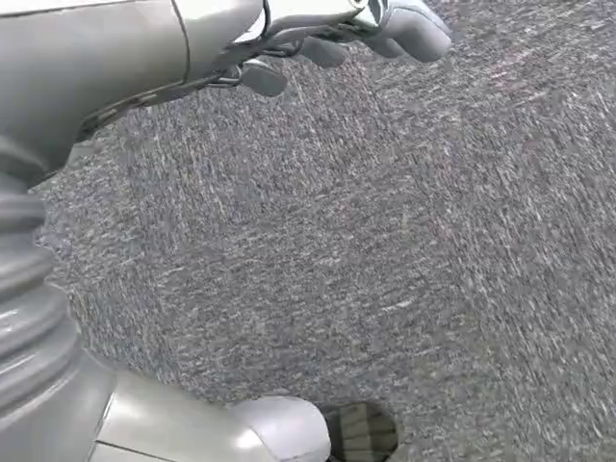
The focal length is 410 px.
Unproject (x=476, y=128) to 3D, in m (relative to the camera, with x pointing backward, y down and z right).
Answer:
(-0.469, -0.120, 0.197)

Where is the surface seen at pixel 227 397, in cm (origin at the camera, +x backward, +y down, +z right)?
(-51.9, 20.7, -10.0)

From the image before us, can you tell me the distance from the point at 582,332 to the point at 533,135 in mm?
223

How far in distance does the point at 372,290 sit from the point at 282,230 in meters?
0.13

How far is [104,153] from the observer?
0.61 metres

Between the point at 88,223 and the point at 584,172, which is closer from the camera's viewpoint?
the point at 584,172

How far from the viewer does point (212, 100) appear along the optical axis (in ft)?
1.87

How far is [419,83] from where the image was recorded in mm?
494

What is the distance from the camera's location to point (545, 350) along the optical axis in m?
0.42

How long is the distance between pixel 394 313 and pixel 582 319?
7.88 inches

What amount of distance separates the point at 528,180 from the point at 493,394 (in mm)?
240

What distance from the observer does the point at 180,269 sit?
0.56m

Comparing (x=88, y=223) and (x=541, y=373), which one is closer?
(x=541, y=373)

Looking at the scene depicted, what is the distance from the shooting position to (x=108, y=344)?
1.883ft

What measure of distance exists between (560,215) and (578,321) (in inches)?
4.58

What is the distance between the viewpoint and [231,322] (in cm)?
52.8

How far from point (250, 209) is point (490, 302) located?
0.31 meters

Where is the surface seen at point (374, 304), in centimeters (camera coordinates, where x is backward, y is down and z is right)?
(-48.0, 8.6, 7.9)

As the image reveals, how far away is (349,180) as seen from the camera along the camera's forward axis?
505 millimetres

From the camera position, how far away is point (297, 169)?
525mm
